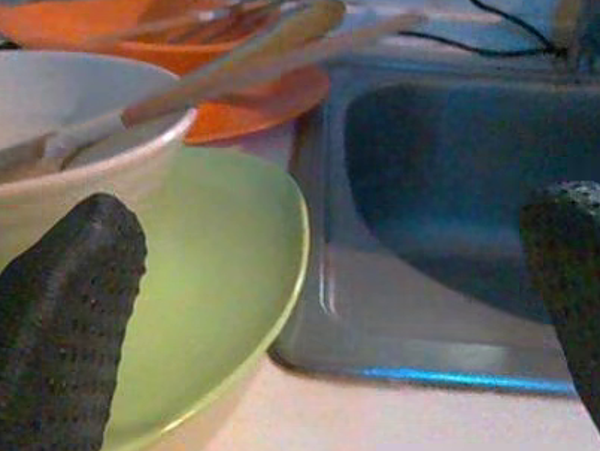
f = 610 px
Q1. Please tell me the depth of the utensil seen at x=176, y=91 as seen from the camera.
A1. Roughly 22.4 cm.

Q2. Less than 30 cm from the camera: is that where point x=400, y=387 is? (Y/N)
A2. Y

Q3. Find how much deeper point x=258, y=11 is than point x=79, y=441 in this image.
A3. Estimated 36.1 cm.

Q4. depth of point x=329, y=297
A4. It's 24.2 cm away.

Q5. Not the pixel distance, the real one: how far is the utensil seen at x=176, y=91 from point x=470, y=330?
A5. Estimated: 14.3 cm.

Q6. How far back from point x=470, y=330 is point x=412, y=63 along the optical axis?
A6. 31.8 cm.

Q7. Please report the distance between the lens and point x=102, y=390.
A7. 8.3 cm, roughly.

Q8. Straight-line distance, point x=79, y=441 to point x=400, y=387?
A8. approx 14.7 cm

